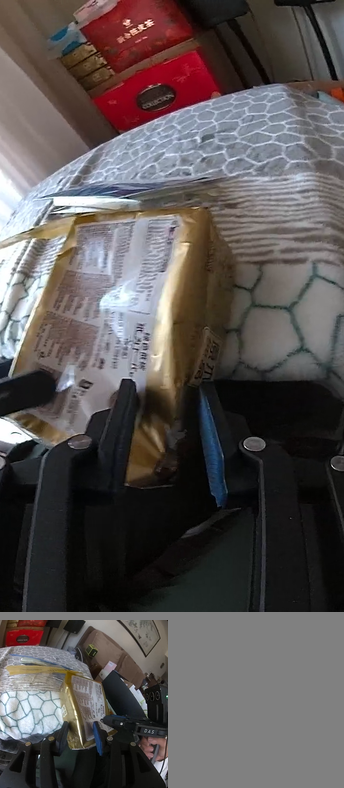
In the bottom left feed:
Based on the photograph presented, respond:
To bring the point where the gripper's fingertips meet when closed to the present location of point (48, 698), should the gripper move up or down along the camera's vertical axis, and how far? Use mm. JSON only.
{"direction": "up", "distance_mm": 46}

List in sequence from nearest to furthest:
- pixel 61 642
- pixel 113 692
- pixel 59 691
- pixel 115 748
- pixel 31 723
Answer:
pixel 115 748 → pixel 31 723 → pixel 59 691 → pixel 113 692 → pixel 61 642

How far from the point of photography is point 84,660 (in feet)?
2.01

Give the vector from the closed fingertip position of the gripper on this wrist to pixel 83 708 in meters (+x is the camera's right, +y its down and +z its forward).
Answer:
(0.005, -0.026, 0.001)

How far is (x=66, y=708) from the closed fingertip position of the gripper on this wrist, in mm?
36

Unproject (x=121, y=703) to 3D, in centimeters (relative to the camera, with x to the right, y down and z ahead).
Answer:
(15.6, -0.1, 31.1)

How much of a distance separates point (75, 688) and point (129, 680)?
1.65 metres

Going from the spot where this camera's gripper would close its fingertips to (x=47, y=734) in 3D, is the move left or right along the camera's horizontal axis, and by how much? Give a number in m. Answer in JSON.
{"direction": "left", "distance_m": 0.057}

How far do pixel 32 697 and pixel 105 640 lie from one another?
42.16 inches

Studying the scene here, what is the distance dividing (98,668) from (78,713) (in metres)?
0.50

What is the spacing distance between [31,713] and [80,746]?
97mm

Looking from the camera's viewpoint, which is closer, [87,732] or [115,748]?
[115,748]

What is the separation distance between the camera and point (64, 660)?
287 mm

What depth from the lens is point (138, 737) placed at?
0.25 m

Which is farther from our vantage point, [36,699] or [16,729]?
[36,699]

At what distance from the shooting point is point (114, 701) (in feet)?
1.10

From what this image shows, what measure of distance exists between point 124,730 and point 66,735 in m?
0.20

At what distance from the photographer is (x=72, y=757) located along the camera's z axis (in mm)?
114

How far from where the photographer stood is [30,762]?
0.04 meters

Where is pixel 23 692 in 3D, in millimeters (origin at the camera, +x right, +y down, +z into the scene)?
(-122, -24, 126)

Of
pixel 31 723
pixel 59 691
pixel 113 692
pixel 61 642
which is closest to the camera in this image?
pixel 31 723

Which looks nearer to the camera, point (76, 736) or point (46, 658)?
point (76, 736)

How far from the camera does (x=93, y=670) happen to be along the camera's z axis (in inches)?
20.88

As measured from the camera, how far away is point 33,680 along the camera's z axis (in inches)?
6.09

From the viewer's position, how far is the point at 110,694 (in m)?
0.35

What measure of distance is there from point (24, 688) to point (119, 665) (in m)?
1.38

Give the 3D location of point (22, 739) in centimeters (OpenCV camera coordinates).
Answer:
(-9.6, 5.6, 9.0)
